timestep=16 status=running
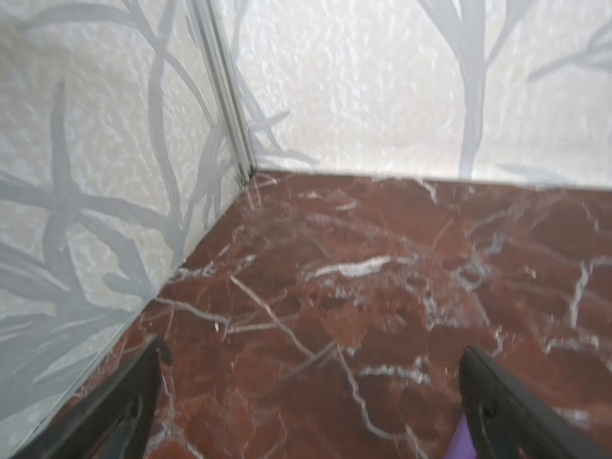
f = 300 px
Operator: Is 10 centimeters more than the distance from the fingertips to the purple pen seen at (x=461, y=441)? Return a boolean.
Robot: false
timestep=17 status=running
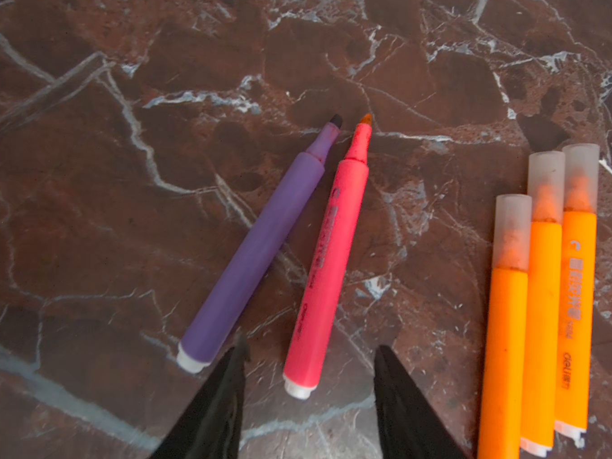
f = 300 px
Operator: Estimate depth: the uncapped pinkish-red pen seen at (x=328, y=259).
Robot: 13.6 centimeters
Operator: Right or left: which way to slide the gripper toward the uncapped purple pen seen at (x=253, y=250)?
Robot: left
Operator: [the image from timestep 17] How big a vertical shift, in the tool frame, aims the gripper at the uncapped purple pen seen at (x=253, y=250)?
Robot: up by 0.7 centimeters
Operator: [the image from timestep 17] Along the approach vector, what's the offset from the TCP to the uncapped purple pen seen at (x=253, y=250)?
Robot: 4.6 centimeters
